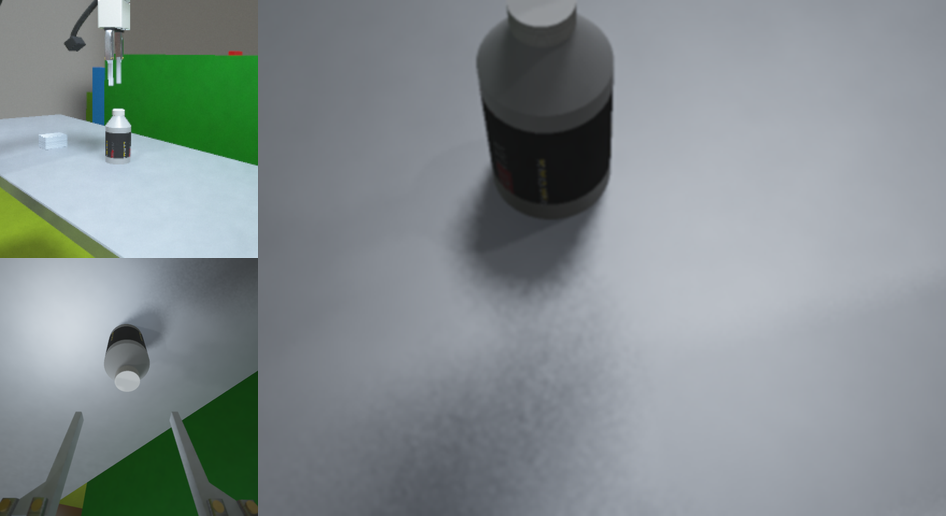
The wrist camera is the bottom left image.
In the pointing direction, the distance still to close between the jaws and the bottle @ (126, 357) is 85 mm.
